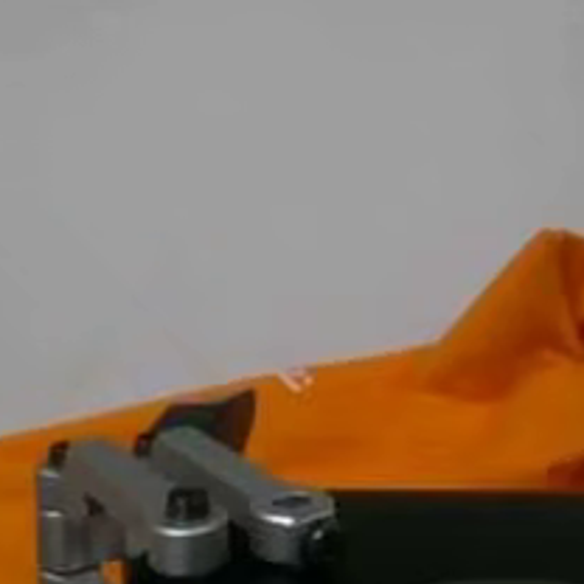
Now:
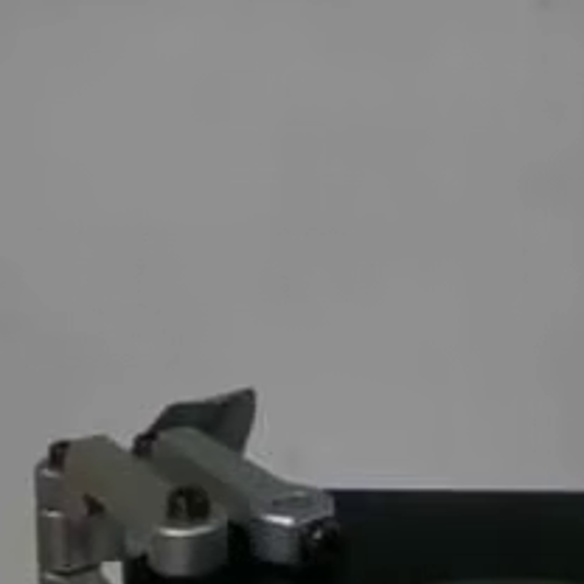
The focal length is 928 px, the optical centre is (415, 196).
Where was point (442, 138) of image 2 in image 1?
[489, 215]
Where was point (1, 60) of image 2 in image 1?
[76, 117]
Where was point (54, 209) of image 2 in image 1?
[125, 269]
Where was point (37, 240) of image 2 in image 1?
[109, 299]
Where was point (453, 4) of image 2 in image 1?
[503, 76]
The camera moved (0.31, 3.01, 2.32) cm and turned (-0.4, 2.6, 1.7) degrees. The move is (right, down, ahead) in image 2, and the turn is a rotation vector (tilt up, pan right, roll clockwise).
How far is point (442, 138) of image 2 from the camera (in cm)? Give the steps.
Match in image 1: (489, 215)
Lens distortion: small
Without the rotation = (489, 215) rotated by (0.4, -2.6, -1.7) degrees = (447, 207)
Shift in y = 207 - 138 = 69 px
Pixels from centre = 207 - 196 = 11 px
Depth = (focal length * move down - pixels from centre * move ahead) / shift = (928 * 3.01 - 11 * 2.32) / 69 = (2793.28 - 25.52) / 69 = 2767.76 / 69 = 40.1 cm
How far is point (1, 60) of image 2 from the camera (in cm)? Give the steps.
Match in image 1: (76, 117)
Lens distortion: small
Without the rotation = (76, 117) rotated by (0.4, -2.6, -1.7) degrees = (25, 120)
Shift in y = 120 - 60 = 60 px
Pixels from centre = 120 - 196 = -76 px
Depth = (focal length * move down - pixels from centre * move ahead) / shift = (928 * 3.01 - (-76) * 2.32) / 60 = (2793.28 - (-176.32)) / 60 = 2969.6 / 60 = 49.5 cm
